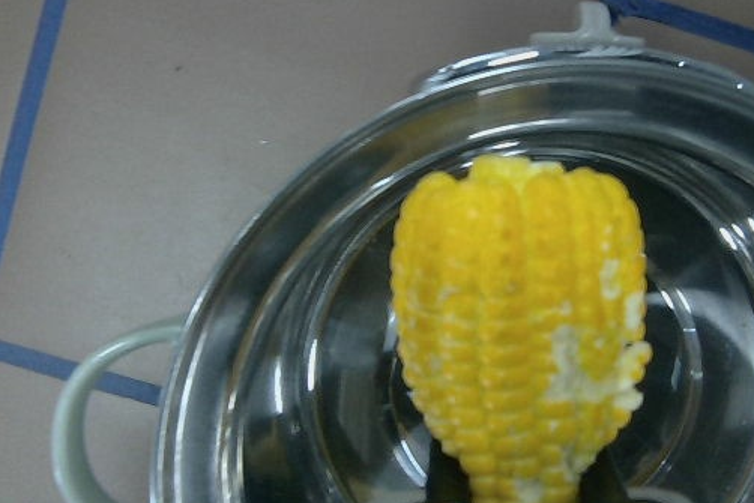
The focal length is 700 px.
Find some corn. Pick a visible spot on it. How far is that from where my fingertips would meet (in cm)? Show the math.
Where the fingertips would meet: at (513, 461), depth: about 16.0 cm
Corn: at (520, 260), depth: about 12.6 cm
Forward = object depth - fingertip depth = 12.6 - 16.0 = -3.4 cm
Right of the fingertips: about -0.1 cm
Down from the fingertips: about -4.9 cm
Straight-line distance = sqrt(forward^2 + right^2 + down^2) = sqrt((-3.4)^2 + (-0.1)^2 + (-4.9)^2) = 6.0 cm
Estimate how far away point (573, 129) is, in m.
0.210
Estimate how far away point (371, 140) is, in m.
0.193
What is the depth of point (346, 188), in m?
0.201
